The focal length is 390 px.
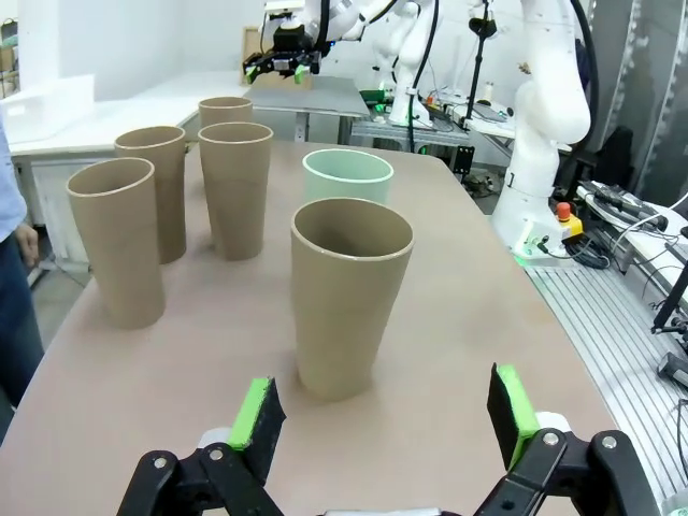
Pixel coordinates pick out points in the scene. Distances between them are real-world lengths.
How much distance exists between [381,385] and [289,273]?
0.638ft

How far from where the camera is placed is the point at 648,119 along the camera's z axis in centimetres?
230.2

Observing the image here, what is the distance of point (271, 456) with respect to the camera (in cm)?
11.5

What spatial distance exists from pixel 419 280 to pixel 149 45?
2.665 m

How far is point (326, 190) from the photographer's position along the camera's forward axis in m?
0.344

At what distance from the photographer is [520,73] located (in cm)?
280.9

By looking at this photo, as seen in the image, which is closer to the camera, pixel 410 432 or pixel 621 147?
pixel 410 432

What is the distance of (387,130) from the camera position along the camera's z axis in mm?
1851

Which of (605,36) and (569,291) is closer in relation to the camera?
(569,291)

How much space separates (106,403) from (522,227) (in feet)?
2.780

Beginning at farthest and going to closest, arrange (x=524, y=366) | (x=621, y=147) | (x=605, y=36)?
(x=605, y=36) > (x=621, y=147) > (x=524, y=366)

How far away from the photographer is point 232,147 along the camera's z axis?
39.7 cm

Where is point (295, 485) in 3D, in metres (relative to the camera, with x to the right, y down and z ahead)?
(-0.038, 0.169, 0.265)

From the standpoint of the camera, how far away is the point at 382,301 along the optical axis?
0.873 ft

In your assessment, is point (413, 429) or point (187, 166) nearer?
point (413, 429)

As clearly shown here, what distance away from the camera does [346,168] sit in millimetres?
412

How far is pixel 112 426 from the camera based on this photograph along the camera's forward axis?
27.6cm

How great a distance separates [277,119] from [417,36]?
1.603m

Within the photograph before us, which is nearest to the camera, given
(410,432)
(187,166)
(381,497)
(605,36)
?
(381,497)

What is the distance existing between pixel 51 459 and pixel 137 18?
2.608m

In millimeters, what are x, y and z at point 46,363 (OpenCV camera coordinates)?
(-307, 102, 310)

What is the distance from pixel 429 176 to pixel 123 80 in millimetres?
2137

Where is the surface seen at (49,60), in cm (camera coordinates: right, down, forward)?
(-141.3, -97.9, 129.7)
